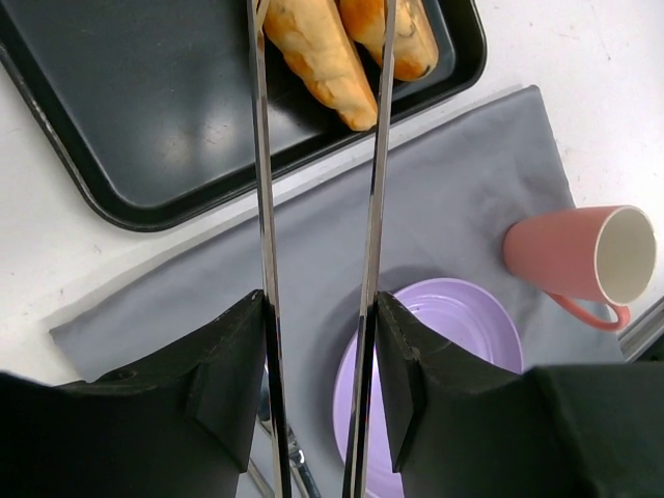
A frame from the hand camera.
point column 125, row 350 depth (from camera): 10.4 inches.
3D dist point column 441, row 325 to point column 125, row 350: 10.2 inches.
farther from camera (point column 633, row 101 vs point column 281, row 144): Point column 633, row 101.
depth at point column 150, row 110: 10.6 inches.
